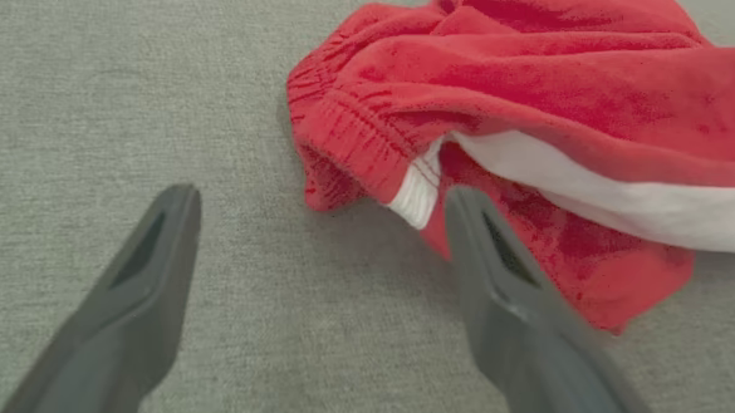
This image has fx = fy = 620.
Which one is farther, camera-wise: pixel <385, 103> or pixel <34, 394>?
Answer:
That's pixel <385, 103>.
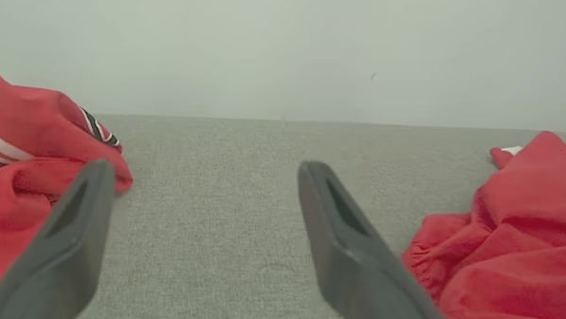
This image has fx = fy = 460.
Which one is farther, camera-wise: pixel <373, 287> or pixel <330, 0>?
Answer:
That's pixel <330, 0>.
